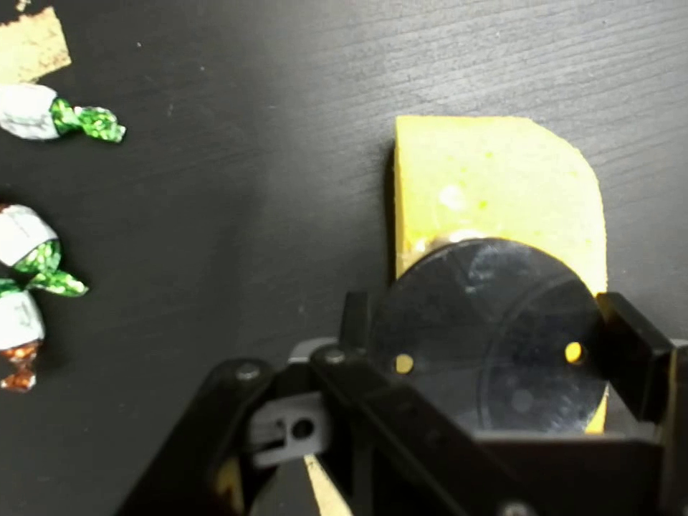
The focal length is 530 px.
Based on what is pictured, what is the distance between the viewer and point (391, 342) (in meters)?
0.150

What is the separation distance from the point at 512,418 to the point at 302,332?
109 millimetres

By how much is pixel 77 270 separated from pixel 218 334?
66mm

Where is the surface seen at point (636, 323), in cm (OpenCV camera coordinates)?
(7.7, 1.7, 13.3)

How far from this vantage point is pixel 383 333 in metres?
0.150

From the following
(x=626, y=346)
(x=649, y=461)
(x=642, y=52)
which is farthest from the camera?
(x=642, y=52)

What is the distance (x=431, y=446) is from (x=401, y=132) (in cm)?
12.6

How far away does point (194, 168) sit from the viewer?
232 mm

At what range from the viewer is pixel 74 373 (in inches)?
9.40

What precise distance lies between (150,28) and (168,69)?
1.9 centimetres

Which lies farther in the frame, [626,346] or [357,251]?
[357,251]

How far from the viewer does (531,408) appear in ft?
0.490

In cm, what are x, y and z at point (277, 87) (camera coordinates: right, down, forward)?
(-2.8, -7.4, 22.9)

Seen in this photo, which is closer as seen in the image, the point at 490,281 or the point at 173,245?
the point at 490,281

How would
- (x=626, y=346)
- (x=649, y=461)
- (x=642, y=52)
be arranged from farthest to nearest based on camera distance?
(x=642, y=52)
(x=626, y=346)
(x=649, y=461)

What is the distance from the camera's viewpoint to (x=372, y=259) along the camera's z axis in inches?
9.12

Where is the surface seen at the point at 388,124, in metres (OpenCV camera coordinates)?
(0.019, -0.058, 0.228)

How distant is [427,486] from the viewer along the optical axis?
76 mm

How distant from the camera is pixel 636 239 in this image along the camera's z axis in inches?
8.96

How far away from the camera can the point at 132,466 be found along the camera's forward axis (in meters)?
0.240

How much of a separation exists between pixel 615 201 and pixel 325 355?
6.75 inches

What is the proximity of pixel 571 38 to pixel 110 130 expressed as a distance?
200 millimetres

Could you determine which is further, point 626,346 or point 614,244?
point 614,244
